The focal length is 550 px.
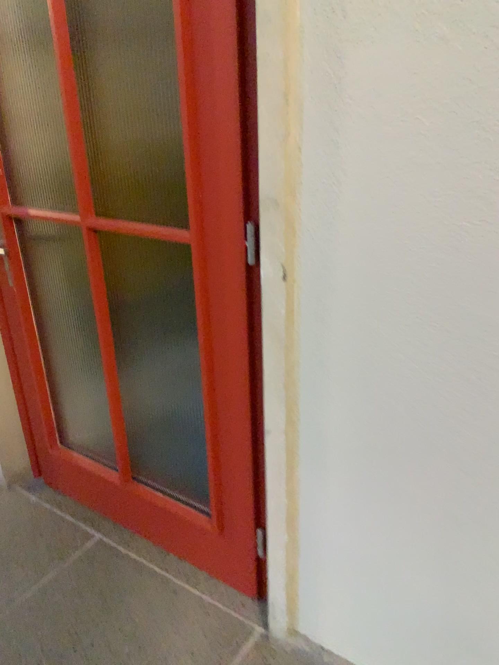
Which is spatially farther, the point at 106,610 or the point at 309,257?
the point at 106,610

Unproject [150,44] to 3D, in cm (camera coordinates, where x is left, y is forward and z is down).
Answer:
(52, 291, -148)

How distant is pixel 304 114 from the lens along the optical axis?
0.98 metres

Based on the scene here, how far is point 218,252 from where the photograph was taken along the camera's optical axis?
129cm

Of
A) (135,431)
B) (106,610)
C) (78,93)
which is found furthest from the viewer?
(135,431)

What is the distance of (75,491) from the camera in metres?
2.10

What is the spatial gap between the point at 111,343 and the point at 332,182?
189 centimetres

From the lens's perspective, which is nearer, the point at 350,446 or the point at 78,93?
the point at 350,446

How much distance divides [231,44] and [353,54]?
292 millimetres

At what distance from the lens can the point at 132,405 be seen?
8.09 feet

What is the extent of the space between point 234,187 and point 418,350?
1.71 ft

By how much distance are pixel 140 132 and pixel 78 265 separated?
1265mm

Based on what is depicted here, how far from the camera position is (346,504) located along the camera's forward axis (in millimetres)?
1244

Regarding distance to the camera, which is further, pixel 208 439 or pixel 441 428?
pixel 208 439

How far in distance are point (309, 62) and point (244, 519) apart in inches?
46.6

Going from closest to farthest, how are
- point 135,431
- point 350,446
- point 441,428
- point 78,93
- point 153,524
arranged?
point 441,428 < point 350,446 < point 78,93 < point 153,524 < point 135,431

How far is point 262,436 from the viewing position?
1.40m

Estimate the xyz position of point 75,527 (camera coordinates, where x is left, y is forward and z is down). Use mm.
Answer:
(622, 1983, 727)

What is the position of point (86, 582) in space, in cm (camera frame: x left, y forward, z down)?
(52, 175, 81)

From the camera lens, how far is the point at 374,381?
1.09 m

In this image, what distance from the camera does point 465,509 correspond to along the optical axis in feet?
3.50

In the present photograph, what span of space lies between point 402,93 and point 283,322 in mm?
474

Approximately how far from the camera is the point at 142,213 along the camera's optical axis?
10.2 ft
